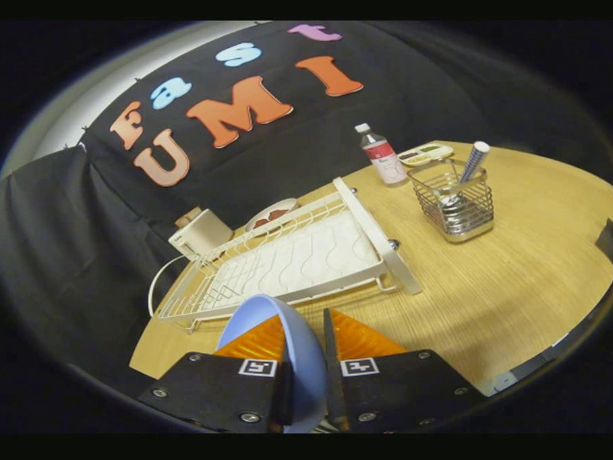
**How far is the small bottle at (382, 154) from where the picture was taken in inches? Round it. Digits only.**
17

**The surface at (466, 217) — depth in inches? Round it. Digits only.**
9

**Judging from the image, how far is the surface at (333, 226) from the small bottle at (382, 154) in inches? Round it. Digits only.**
8

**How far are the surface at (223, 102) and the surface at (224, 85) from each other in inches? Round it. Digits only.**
3

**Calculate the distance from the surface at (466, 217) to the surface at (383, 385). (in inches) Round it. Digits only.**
10

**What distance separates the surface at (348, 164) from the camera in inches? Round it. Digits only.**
29

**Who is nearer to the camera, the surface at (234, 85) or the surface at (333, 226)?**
surface at (333, 226)

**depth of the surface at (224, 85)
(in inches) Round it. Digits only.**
23

